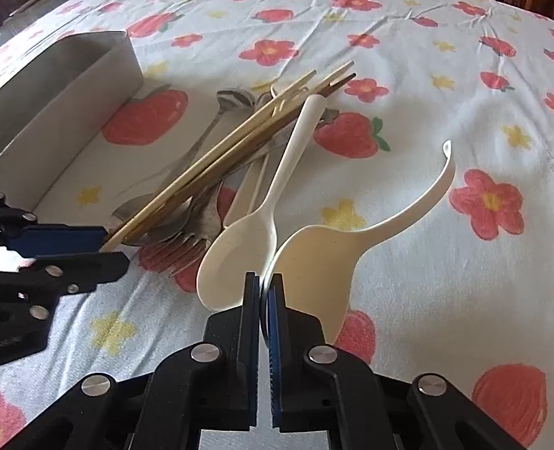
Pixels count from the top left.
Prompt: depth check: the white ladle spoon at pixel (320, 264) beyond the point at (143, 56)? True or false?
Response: False.

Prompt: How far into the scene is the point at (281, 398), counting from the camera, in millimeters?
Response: The point at (281, 398) sits about 71 millimeters away.

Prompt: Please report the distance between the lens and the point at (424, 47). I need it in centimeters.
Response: Roughly 30.4 centimeters.

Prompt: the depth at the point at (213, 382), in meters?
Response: Its depth is about 0.076 meters.

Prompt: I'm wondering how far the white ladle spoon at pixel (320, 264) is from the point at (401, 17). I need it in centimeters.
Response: Somewhere around 36.0 centimeters.

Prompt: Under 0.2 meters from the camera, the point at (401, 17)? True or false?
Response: False.

